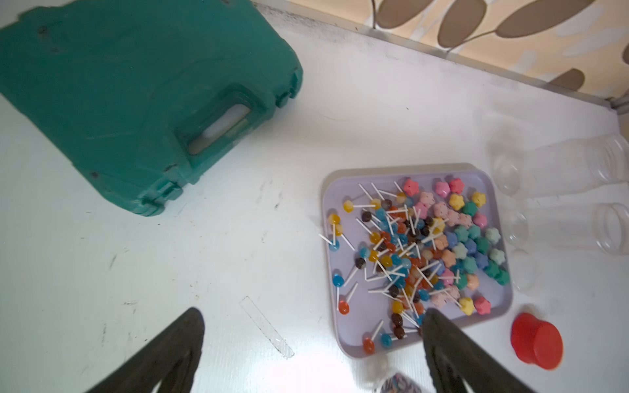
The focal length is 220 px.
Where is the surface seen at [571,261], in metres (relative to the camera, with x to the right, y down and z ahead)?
(0.491, 0.118, 0.417)

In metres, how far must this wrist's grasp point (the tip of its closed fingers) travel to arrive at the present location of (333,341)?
0.229

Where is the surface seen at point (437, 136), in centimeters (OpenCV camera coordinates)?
(20.8, -9.4, 37.1)

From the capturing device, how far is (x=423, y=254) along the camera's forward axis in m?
0.324

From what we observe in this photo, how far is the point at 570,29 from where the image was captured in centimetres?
37.8

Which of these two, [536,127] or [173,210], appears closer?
[173,210]

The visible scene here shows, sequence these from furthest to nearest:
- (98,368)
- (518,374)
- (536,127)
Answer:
1. (536,127)
2. (518,374)
3. (98,368)

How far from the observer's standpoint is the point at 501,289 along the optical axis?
0.362 metres

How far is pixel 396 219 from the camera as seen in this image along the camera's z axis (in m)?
0.317

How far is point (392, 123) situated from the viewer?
1.152ft

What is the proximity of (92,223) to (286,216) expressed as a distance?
0.207 m

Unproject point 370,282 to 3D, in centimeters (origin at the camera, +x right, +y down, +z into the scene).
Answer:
(7.8, 11.3, 30.5)

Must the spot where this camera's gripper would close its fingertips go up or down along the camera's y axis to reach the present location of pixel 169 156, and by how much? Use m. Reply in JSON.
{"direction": "up", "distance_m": 0.086}

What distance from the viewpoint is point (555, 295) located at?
39.5cm

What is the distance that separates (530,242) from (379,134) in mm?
339

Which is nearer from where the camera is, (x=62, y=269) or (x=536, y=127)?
(x=62, y=269)

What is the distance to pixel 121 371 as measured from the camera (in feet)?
0.202

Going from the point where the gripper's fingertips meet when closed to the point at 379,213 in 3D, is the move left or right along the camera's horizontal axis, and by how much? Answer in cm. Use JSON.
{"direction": "right", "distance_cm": 9.3}

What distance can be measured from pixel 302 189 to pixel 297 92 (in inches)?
4.78

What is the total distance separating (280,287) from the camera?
0.275m

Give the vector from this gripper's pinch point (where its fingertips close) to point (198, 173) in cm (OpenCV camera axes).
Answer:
(-12.4, -7.3, 14.0)

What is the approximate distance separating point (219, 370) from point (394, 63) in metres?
0.477

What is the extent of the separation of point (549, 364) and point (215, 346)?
485 mm

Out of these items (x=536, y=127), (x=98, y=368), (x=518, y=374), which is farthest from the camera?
(x=536, y=127)

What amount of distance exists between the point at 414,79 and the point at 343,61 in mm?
131

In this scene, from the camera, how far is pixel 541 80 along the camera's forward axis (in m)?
0.486

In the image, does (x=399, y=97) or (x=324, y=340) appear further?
(x=399, y=97)
